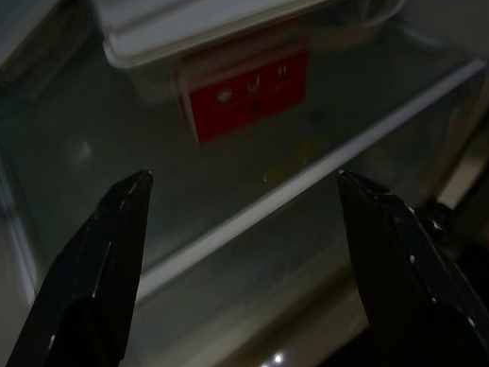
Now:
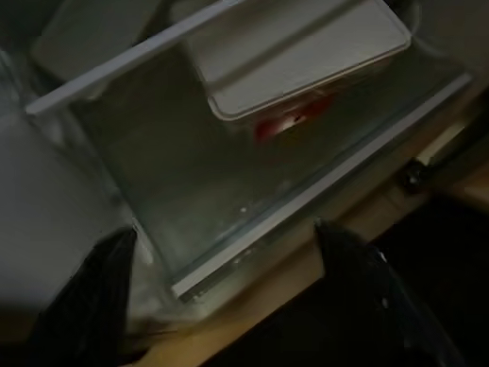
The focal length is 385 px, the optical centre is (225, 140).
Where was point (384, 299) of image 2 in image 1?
on the gripper
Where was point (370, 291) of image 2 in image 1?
on the gripper
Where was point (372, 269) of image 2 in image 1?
on the gripper
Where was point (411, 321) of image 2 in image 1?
on the gripper
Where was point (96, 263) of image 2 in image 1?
on the gripper
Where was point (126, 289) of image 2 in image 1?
on the gripper
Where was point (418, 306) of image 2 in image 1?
on the gripper
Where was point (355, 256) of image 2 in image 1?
on the gripper
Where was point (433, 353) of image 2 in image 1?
on the gripper
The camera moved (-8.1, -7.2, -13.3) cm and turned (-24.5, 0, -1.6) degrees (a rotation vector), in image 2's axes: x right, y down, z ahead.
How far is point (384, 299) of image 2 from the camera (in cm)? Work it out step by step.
Match in image 1: it moves with the camera, so can't triangulate
Estimated depth ≈ 7.8 cm
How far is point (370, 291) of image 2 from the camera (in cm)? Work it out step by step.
Match in image 1: it moves with the camera, so can't triangulate
Estimated depth ≈ 8.2 cm
